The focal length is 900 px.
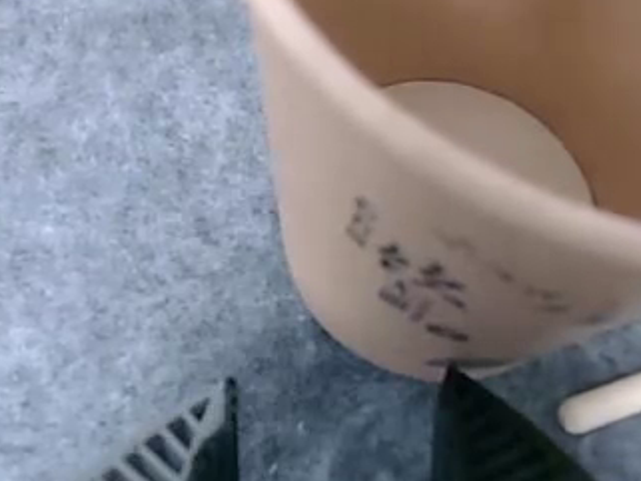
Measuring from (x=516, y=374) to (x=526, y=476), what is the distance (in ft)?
0.132

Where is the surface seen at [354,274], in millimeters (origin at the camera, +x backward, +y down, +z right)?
(-91, 3, 3)

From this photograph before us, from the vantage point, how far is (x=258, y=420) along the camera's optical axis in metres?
0.137

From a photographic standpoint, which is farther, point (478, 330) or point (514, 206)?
point (478, 330)

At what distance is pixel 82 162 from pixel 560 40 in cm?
7.6

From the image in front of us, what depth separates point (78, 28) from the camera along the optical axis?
5.95 inches

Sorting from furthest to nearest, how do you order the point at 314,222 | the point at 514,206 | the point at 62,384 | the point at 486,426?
the point at 62,384
the point at 486,426
the point at 314,222
the point at 514,206

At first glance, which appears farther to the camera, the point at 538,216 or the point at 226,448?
the point at 226,448

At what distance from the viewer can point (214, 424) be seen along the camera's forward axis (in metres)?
0.112

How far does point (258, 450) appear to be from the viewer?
0.447 ft

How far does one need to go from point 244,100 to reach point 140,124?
1.7cm

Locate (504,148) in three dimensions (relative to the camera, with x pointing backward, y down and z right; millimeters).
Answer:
(-145, -15, 29)

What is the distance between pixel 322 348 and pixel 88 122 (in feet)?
0.174

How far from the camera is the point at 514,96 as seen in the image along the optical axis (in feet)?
0.473

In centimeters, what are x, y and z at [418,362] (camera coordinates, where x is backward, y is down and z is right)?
(-12.0, 1.6, 1.3)

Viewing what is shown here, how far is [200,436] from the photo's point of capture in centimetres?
10.9

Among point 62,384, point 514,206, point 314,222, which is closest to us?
point 514,206

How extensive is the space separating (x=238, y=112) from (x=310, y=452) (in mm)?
56

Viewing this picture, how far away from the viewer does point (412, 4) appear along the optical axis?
12.5 centimetres

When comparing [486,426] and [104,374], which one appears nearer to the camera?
[486,426]

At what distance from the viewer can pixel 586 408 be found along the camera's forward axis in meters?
0.136

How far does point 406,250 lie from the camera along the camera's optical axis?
0.237 ft

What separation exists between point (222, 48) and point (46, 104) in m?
0.030
